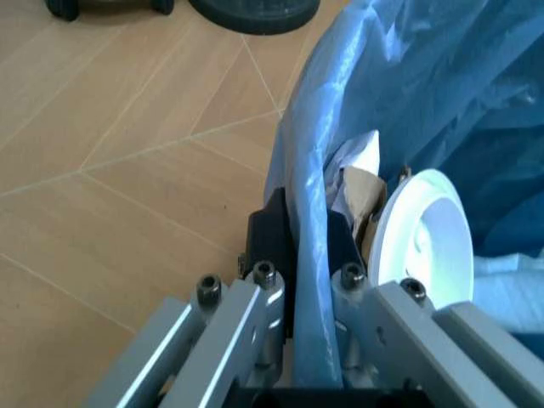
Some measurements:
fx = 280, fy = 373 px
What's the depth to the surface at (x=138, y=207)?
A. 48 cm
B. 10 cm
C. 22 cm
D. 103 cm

A.

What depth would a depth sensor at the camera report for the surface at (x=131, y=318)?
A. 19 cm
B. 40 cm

B.

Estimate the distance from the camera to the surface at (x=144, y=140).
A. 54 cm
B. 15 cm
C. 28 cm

A.

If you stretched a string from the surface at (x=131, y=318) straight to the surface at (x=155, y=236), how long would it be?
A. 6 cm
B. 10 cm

B.

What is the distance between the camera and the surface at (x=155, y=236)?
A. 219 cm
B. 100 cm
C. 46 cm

C.

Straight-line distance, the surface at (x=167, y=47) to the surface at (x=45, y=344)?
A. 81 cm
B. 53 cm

B.

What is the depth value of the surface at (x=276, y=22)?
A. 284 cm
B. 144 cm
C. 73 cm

C.

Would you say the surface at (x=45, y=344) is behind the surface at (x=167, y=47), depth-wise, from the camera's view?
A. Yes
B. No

B.

